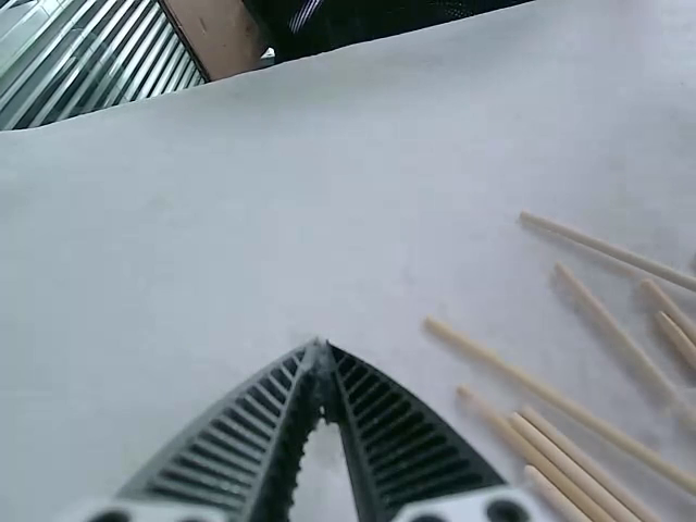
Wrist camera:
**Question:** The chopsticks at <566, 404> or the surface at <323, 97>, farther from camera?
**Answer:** The surface at <323, 97>.

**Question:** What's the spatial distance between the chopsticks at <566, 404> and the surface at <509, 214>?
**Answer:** ~10.7 centimeters.

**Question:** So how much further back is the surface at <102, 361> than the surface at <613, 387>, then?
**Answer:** ~8.6 centimeters.

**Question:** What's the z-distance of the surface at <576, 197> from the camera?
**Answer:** ~25.6 centimeters.

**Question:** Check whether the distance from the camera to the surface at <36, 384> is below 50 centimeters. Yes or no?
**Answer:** Yes.

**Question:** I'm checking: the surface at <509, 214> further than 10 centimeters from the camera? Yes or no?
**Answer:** Yes.

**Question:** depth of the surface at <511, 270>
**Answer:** ~23.9 centimeters.

